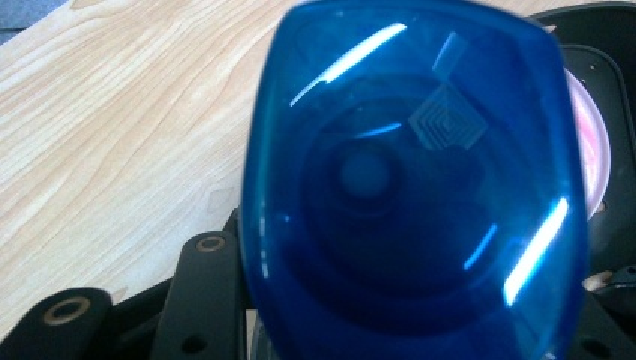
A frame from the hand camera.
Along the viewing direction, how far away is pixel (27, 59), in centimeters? Looks like 22.6 centimeters.
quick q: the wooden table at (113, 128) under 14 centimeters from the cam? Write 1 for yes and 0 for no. 0
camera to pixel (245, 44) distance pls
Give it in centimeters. It's 22.6 centimeters away.
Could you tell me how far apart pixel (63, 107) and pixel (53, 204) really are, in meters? Best guess: 0.067 meters.
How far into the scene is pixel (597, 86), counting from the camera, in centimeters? I'd estimate 21.2 centimeters.
